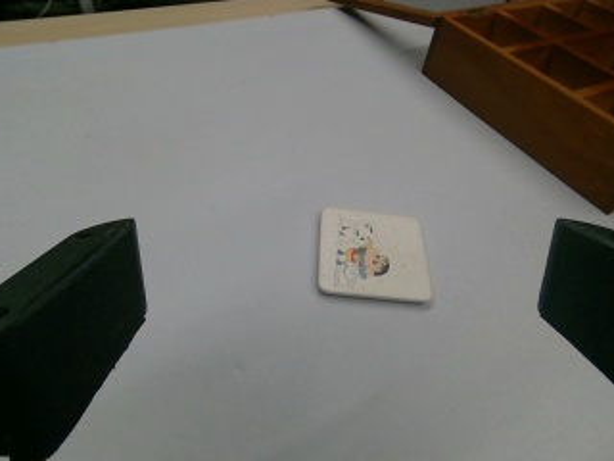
Q: If you measured from the camera, would pixel <192, 194> or pixel <58, 354> be closer? Answer in JSON.
A: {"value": "pixel <58, 354>"}
Q: Where in the image do you see the card, and how far from the camera (in centimetres)? Answer in JSON.
A: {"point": [373, 256], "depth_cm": 22}
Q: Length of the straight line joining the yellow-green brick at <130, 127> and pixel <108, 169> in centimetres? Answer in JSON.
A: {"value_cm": null}
Q: Which lies at the greater depth: pixel <434, 177> or pixel <472, 340>? Answer in JSON.
A: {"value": "pixel <434, 177>"}
